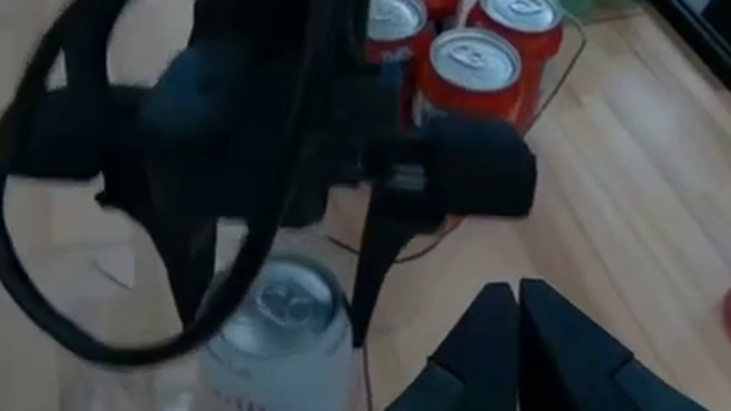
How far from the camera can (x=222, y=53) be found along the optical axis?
18.8cm

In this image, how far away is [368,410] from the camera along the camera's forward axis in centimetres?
35.9

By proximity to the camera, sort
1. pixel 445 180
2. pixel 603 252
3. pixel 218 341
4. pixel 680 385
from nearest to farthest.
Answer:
pixel 445 180 < pixel 218 341 < pixel 680 385 < pixel 603 252

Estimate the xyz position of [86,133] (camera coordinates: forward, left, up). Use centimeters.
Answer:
(22.5, 9.6, 2.5)

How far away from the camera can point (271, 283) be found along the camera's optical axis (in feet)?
0.877

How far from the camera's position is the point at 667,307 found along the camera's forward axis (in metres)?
0.405

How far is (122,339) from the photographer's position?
1.247 ft

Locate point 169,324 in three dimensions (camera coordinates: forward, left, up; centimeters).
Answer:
(38.7, 11.6, -7.1)

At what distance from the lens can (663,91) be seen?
1.762 ft

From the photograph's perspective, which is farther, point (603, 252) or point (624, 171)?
point (624, 171)

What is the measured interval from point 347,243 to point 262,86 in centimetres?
25.3

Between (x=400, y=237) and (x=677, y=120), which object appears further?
(x=677, y=120)

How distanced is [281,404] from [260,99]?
0.440 feet

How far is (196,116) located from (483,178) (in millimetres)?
100

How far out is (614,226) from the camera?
1.457 ft

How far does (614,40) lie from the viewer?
57.9 cm

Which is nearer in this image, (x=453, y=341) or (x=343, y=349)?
(x=453, y=341)

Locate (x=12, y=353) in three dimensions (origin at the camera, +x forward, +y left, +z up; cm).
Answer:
(37.3, 19.7, -8.3)

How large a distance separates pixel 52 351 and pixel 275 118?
0.273 meters

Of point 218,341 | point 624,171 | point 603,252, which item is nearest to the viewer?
point 218,341

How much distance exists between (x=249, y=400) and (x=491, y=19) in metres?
0.265

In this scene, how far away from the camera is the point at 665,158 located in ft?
1.601

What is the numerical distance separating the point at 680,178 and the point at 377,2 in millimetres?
288
